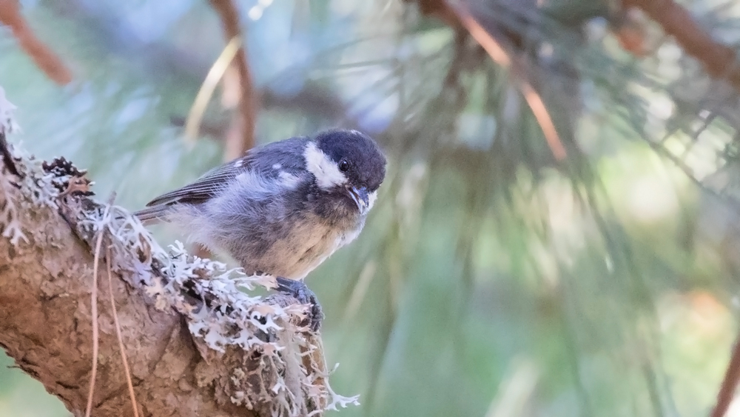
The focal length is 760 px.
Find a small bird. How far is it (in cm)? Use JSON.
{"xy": [281, 204], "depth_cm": 26.1}
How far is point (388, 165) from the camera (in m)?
0.261
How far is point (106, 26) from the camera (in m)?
0.248
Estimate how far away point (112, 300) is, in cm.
17.1
